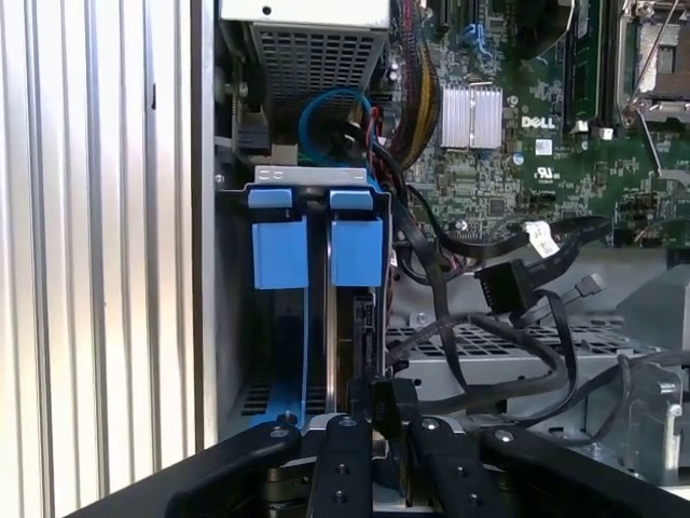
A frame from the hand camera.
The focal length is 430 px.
Of the pair the disk at pixel <356, 251> and point <32, 122>, the one farther out is point <32, 122>.
The image puts point <629, 86> at a depth of 31.7 cm.
A straight line from the disk at pixel <356, 251> to point <612, 455> would be 17.4 cm long.
